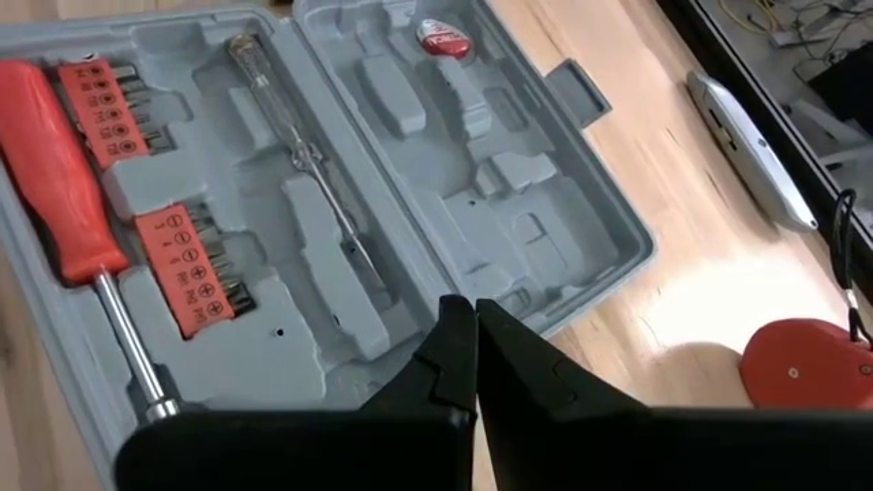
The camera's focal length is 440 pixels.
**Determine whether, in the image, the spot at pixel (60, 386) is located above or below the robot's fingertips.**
below

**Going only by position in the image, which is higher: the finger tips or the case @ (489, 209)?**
the case @ (489, 209)

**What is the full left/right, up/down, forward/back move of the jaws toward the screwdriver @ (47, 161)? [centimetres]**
left by 15.0, up by 2.9 and forward by 6.1

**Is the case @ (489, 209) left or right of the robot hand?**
right

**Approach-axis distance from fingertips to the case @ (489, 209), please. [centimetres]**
12.7

